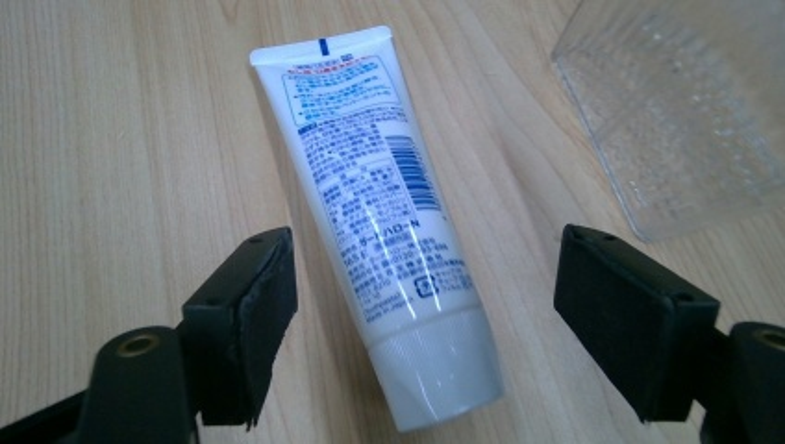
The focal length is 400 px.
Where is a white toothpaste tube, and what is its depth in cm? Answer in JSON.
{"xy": [330, 78], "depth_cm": 15.7}
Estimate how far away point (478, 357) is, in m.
0.110
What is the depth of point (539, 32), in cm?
19.3
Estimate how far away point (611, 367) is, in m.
0.080
